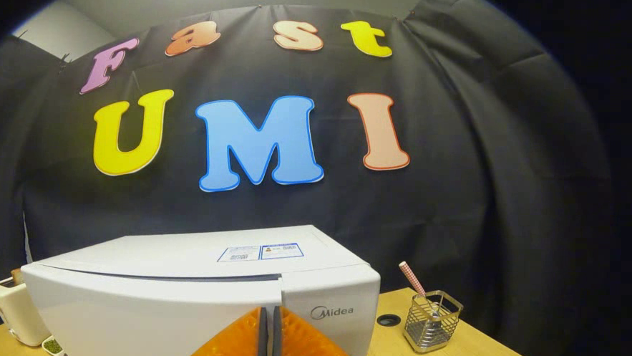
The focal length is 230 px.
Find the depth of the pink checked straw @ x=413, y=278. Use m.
Its depth is about 0.340 metres.
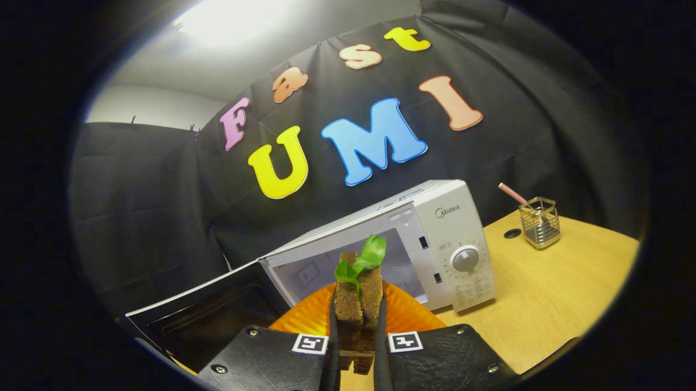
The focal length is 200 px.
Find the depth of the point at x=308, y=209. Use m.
Its depth is about 0.807 metres.
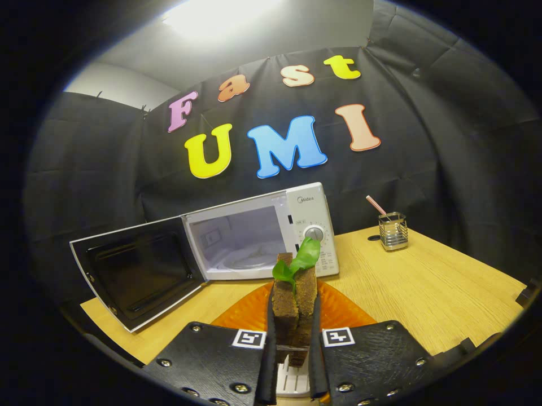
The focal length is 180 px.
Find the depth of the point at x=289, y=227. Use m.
Its depth is about 0.414 metres.
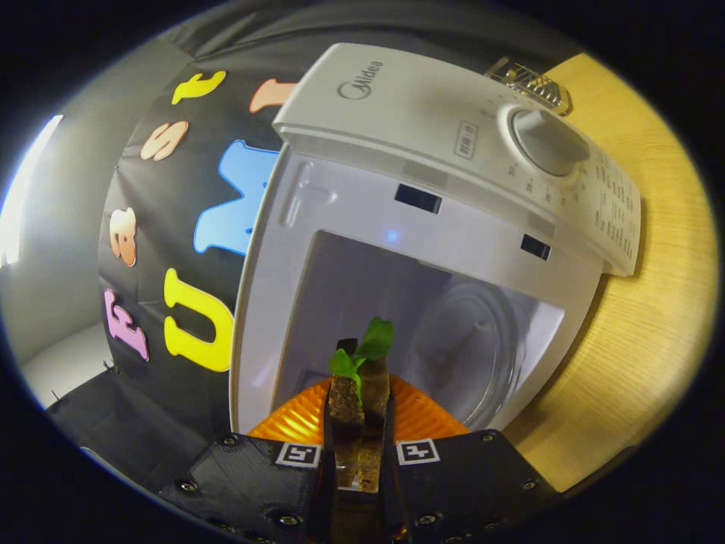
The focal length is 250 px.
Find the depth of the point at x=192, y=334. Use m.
Its depth is about 0.602 metres.
